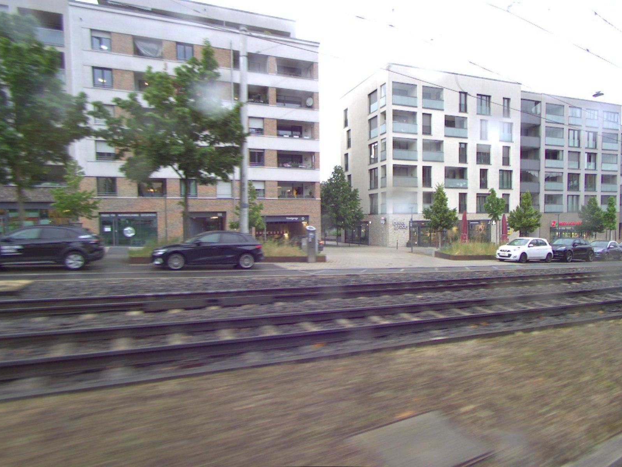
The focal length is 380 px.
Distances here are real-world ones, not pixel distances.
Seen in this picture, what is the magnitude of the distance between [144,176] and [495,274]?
14.7m

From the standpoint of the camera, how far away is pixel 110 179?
37.1m

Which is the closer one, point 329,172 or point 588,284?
point 588,284

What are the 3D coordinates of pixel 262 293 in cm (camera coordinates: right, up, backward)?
(-116, -139, -923)

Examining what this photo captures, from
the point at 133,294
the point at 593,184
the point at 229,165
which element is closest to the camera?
the point at 133,294

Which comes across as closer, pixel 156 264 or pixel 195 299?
pixel 195 299

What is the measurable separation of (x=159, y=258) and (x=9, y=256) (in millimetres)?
4493

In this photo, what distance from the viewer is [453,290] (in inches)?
361

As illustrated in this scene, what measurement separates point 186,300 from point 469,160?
45.0 meters

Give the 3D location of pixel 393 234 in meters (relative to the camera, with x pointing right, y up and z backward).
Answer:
(9.14, -0.12, -42.13)

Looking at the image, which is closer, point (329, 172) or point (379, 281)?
point (379, 281)

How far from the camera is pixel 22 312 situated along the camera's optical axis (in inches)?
242

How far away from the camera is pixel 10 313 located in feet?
20.0

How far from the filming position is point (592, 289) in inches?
396

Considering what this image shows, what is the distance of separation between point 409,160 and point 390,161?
8.36 ft

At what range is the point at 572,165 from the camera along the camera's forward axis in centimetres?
5173

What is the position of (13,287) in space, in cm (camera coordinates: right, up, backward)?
(-633, -110, -843)

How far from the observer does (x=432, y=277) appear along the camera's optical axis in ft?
41.9

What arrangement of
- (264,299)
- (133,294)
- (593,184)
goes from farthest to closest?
1. (593,184)
2. (133,294)
3. (264,299)

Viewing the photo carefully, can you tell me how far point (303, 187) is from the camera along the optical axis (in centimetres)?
4062

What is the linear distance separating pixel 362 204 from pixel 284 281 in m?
37.6

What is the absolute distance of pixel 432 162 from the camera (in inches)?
1720

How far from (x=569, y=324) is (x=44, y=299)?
910 cm
